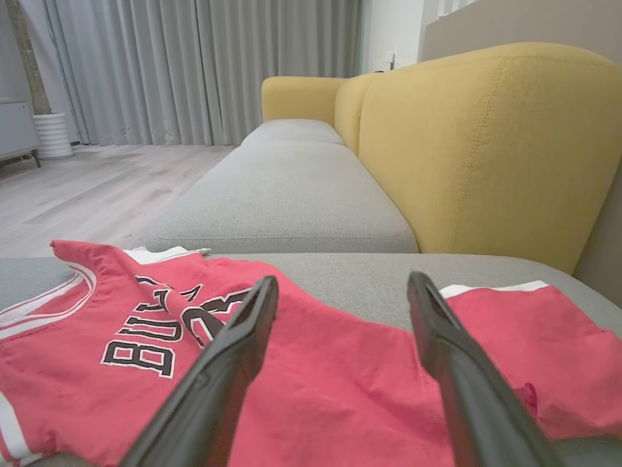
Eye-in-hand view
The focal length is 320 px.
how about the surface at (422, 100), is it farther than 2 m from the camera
no

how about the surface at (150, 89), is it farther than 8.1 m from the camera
no

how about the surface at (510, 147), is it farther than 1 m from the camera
no

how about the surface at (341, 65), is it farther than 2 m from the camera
yes

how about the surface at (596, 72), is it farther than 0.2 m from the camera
yes

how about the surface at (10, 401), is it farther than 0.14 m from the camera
yes

